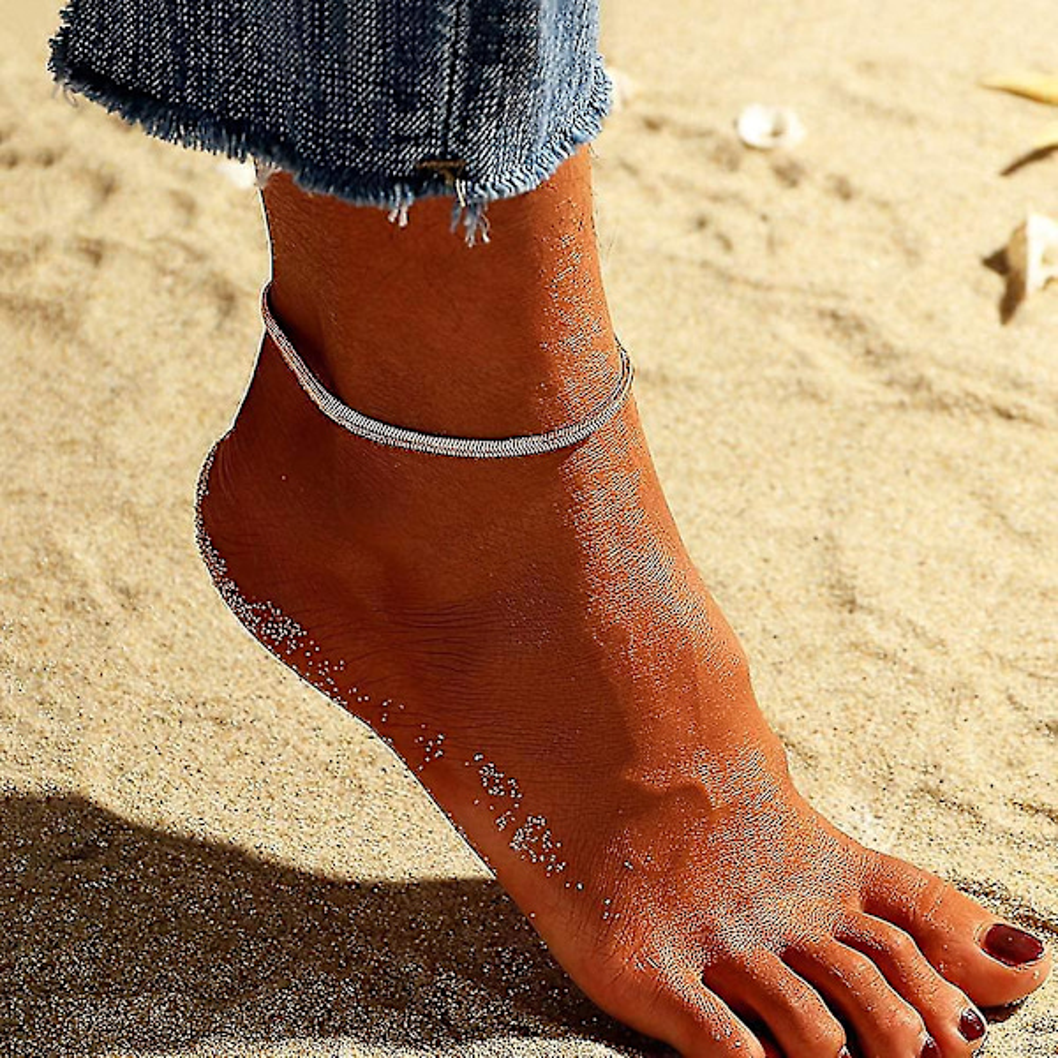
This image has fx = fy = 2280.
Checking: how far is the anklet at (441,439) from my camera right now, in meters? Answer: 0.497 m.
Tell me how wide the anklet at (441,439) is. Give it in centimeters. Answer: 0.4 cm.
